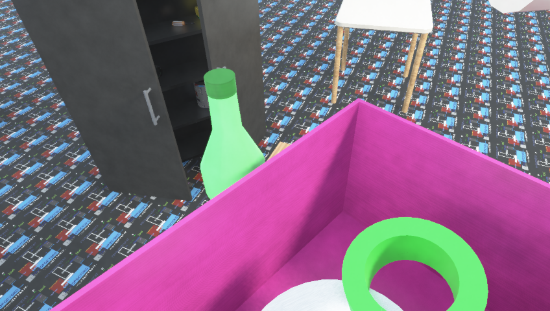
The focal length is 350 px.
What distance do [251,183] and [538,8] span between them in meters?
0.34

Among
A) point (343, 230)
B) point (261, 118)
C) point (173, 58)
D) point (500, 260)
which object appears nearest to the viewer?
point (500, 260)

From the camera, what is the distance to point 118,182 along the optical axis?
1464 mm

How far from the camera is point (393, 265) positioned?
1.680 feet

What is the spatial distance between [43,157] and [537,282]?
6.326 feet

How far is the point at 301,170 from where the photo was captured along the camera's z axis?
1.373 feet

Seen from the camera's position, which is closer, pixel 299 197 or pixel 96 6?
pixel 299 197

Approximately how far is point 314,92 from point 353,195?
156.3 centimetres

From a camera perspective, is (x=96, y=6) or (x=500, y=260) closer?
(x=500, y=260)

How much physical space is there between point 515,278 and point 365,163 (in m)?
0.22

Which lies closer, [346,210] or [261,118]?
[346,210]

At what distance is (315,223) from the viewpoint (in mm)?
527

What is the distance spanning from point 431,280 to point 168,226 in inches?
42.84

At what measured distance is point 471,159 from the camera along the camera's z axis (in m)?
0.37

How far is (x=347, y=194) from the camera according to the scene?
555 mm

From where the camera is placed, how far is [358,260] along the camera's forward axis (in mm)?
324

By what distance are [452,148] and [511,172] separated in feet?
0.19

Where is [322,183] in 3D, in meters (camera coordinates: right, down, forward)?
(0.065, 0.037, 0.478)

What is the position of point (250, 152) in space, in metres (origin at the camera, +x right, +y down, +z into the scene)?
(-0.027, -0.003, 0.388)

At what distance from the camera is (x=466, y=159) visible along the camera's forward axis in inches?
14.74

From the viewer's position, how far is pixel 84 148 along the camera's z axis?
173.7 centimetres

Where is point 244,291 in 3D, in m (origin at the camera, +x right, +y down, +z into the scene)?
(-0.040, 0.180, 0.464)

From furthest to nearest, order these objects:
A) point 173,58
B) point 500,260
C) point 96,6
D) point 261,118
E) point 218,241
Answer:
point 261,118 → point 173,58 → point 96,6 → point 500,260 → point 218,241
